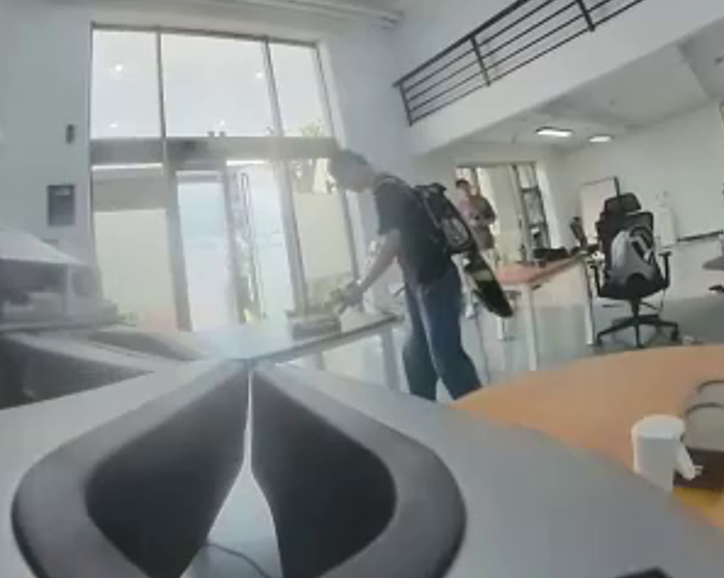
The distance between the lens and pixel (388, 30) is 24 ft.
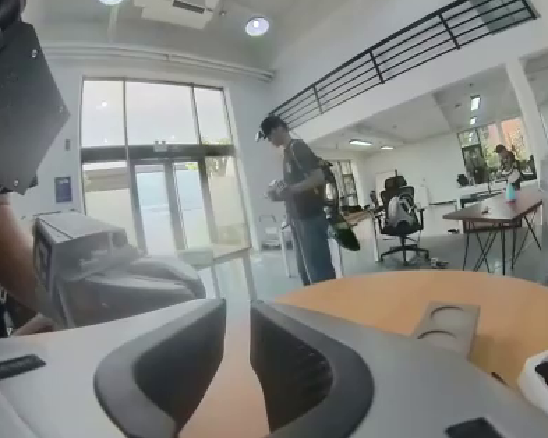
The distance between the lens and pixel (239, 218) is 22 ft.
